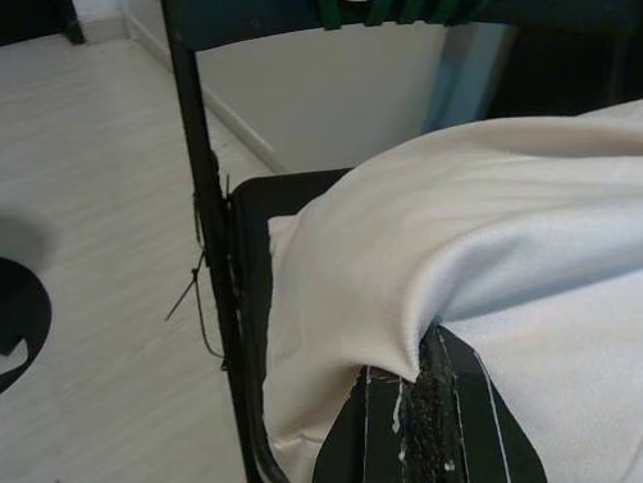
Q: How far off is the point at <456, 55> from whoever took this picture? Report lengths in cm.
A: 67.2
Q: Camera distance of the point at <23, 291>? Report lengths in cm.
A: 92.9
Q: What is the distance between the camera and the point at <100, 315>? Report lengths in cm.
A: 92.6
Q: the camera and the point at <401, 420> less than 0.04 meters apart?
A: No.
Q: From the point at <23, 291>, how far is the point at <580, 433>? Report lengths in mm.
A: 1010
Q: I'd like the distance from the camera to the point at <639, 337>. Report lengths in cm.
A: 10.6
